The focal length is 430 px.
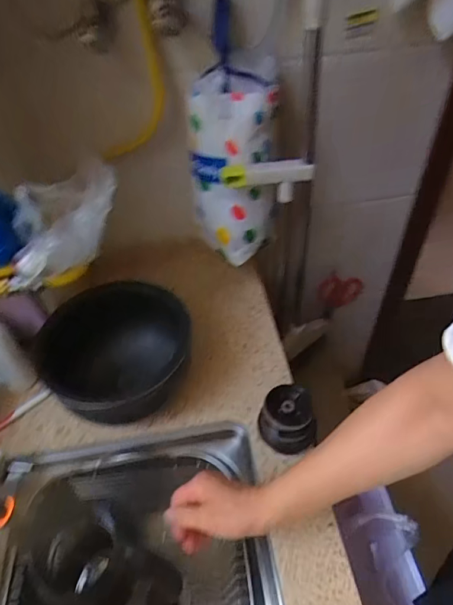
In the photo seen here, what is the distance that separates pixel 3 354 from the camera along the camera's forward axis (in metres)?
0.656

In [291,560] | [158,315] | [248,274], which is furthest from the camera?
[248,274]

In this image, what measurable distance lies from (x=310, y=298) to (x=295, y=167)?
542 mm

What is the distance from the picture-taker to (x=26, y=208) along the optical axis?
20.66 inches

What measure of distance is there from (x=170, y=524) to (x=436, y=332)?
108.6 cm

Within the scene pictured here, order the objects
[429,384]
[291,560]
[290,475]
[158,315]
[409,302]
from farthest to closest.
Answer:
[409,302] > [158,315] > [291,560] > [290,475] > [429,384]

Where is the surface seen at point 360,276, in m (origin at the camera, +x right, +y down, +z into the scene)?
(0.346, -0.068, 1.101)

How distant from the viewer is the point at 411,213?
38.06 inches

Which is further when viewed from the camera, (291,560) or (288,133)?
(288,133)

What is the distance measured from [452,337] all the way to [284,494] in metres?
0.238

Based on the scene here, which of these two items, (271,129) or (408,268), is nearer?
(271,129)

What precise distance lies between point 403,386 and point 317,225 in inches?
22.53

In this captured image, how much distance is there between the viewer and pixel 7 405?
710mm

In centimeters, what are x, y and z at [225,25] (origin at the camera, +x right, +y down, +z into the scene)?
(-0.1, -31.9, 49.0)

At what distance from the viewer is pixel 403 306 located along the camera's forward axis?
1.691 metres

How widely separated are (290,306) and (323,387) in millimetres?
359

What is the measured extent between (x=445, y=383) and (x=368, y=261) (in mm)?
737

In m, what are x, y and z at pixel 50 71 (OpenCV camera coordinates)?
(-0.265, -0.348, 0.643)

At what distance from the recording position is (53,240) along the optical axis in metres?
0.502

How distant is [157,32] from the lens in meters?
0.590

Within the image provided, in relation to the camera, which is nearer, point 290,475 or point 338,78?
point 290,475

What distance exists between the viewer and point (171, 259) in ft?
2.920

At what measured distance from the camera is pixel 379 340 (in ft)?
4.269
